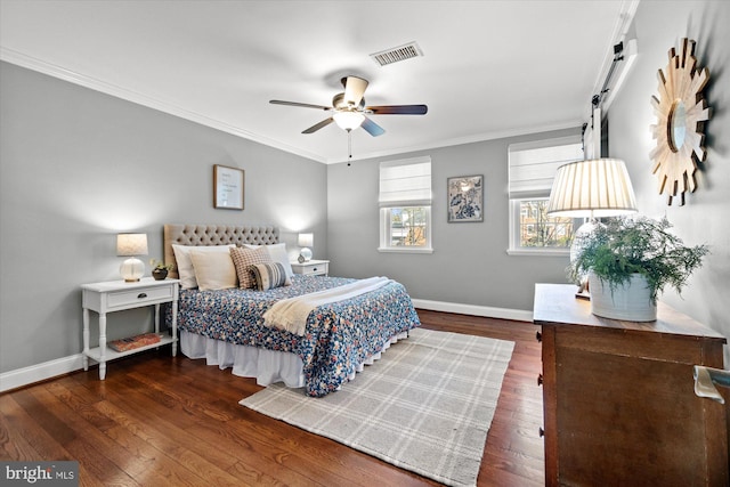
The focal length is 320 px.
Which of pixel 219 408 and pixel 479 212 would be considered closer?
pixel 219 408

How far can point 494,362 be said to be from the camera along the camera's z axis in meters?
3.01

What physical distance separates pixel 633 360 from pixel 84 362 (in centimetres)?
394

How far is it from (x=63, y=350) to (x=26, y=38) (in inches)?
98.5

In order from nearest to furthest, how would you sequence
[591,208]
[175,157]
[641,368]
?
[641,368], [591,208], [175,157]

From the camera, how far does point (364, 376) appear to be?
8.93 feet

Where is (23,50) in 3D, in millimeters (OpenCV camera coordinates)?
(-2670, -1507, 2508)

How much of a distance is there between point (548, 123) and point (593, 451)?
409 cm

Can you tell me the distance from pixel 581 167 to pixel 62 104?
3978mm

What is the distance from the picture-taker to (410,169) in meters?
5.29

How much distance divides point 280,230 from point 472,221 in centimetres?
295

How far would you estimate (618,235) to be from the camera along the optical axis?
119 cm

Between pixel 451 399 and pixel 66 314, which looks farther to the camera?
pixel 66 314

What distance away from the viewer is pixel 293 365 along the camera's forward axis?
2537 mm

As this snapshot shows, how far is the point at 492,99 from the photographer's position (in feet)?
11.3

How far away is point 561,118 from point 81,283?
550 centimetres

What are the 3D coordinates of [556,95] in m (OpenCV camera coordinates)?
(2.00, -1.55, 3.35)

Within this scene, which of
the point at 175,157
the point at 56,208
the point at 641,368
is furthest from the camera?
the point at 175,157

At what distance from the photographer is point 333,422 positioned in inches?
81.1

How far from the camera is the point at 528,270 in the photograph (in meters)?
4.33

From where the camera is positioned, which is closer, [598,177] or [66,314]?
[598,177]

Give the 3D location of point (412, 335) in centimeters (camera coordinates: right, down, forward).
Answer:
(56, 109, 380)

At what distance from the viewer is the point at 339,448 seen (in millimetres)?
1824
